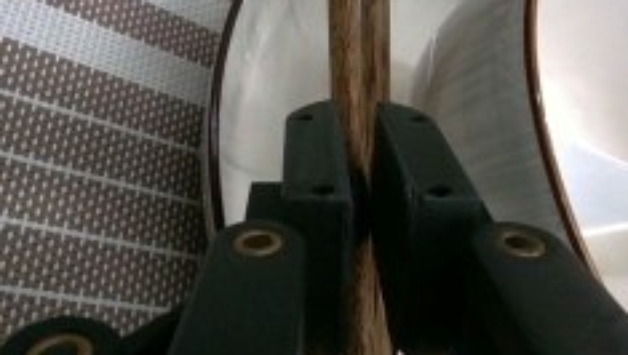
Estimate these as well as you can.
Operator: Calculate the distance from the spot at pixel (257, 33) to the spot at pixel (404, 233). (in centimeters) A rough figure will do. Just the number.
Robot: 8
Operator: Tell me which of the spot at pixel (134, 238) and the spot at pixel (610, 140) is more distant from the lens.
Robot: spot at pixel (610, 140)
Operator: The spot at pixel (442, 236) vs the spot at pixel (257, 33), which is nearer the lens?
Robot: spot at pixel (442, 236)
Operator: Give me the range from the camera to the spot at pixel (124, 14). (in centimeters) A rough figure will do. Just the number.
Robot: 14
